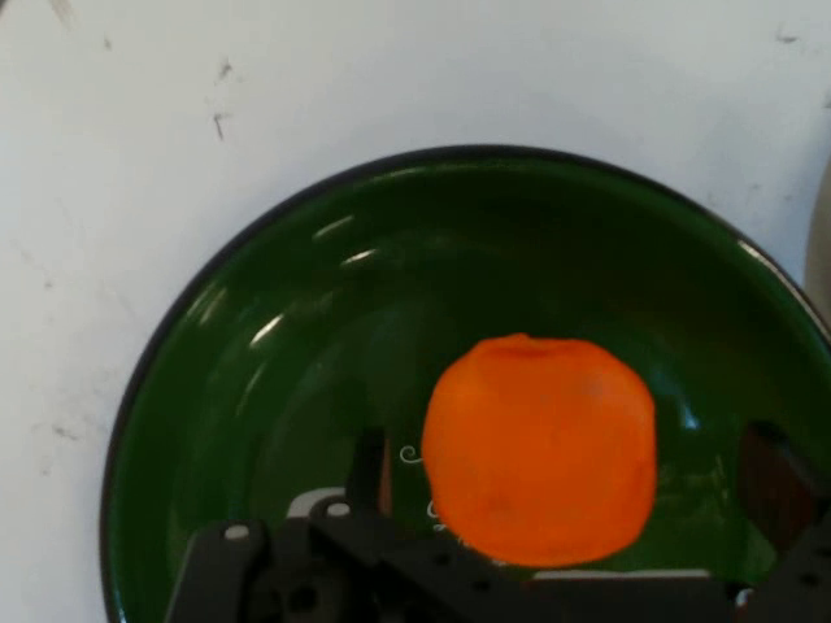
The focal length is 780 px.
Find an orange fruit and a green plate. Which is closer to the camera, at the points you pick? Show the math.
Orange fruit: pixel (540, 448), depth ≈ 20.1 cm
Green plate: pixel (312, 325), depth ≈ 25.4 cm
Depths: 20.1 < 25.4
Closer to the camera: orange fruit
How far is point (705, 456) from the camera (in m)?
0.241
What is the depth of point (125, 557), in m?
0.240
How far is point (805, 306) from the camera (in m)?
0.221
